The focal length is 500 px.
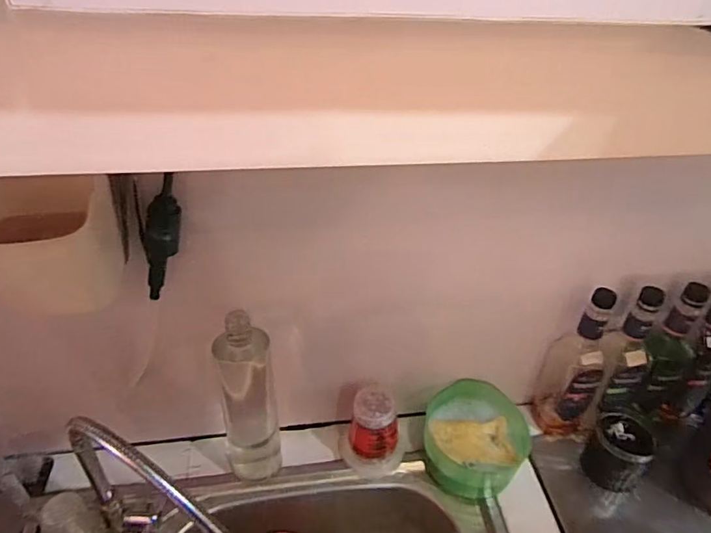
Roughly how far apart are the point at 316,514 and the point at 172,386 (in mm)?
304

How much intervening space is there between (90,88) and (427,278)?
0.605 metres

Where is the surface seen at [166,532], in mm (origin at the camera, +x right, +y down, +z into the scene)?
(-245, 346, 664)

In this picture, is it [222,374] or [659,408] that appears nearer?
[222,374]

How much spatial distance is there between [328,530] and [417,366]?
291 millimetres

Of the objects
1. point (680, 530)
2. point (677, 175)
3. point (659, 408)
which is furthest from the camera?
point (659, 408)

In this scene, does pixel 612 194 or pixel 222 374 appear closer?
pixel 222 374

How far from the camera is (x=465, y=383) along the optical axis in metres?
0.806

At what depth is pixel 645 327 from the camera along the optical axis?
0.688 m

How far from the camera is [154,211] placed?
0.519m

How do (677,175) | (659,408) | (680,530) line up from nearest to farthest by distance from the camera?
(680,530) → (677,175) → (659,408)

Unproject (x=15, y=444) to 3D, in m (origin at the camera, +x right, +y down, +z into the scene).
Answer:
(-0.471, 0.248, 0.719)

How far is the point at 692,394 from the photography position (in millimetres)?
807

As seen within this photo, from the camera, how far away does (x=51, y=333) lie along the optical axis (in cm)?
67.4

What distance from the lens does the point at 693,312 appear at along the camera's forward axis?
68.7 cm

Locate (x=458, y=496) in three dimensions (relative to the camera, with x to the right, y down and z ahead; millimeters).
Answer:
(150, 332, 718)

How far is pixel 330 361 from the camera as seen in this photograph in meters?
0.751

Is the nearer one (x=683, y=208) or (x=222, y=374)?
(x=222, y=374)

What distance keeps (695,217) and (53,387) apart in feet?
3.142

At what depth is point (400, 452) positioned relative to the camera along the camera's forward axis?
2.459ft

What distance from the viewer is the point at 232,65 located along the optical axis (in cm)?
22.3

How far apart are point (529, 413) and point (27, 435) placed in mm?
758

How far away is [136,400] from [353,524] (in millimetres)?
378
